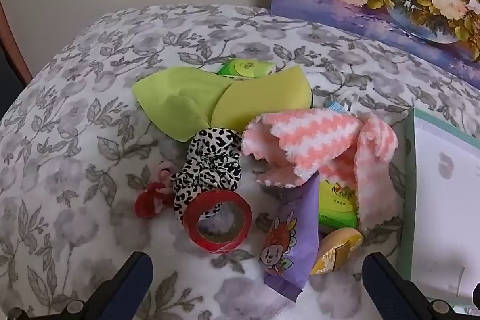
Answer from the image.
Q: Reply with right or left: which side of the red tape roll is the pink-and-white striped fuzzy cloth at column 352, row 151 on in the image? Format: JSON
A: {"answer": "right"}
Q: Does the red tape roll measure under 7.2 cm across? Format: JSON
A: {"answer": true}
